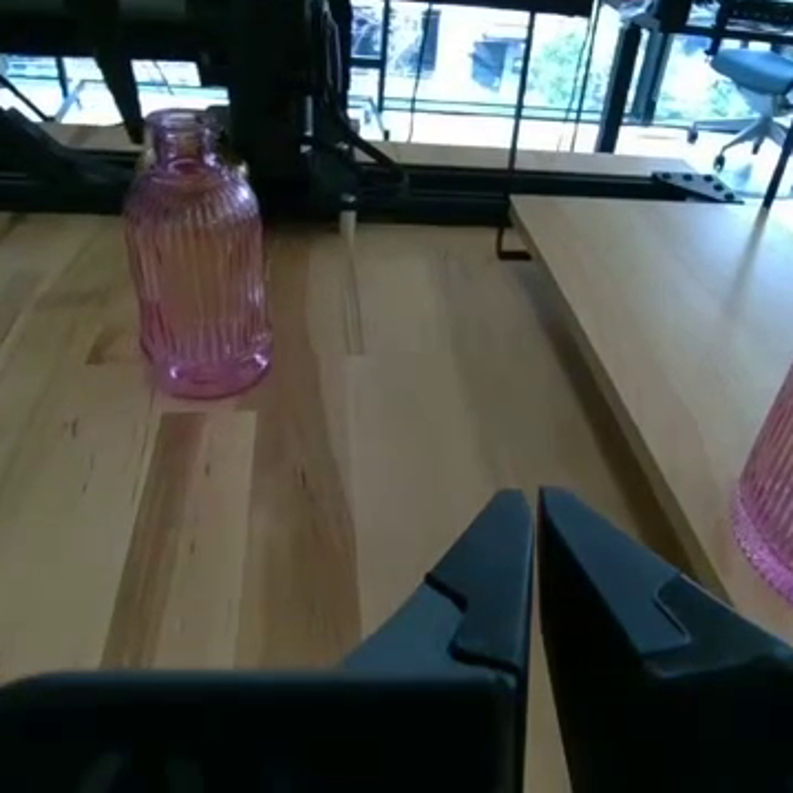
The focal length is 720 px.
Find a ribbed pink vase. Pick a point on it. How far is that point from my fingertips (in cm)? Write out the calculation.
Where the fingertips would meet: at (533, 517), depth: about 10.9 cm
Ribbed pink vase: at (193, 208), depth: about 30.9 cm
Ahead = object depth - fingertip depth = 30.9 - 10.9 = 20.0 cm
Right of the fingertips: about -12.8 cm
Down from the fingertips: about -9.9 cm
Distance = sqrt(ahead^2 + right^2 + down^2) = sqrt(20.0^2 + (-12.8)^2 + (-9.9)^2) = 25.7 cm
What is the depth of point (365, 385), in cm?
37.8
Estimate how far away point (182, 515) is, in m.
0.29
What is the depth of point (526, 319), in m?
0.45
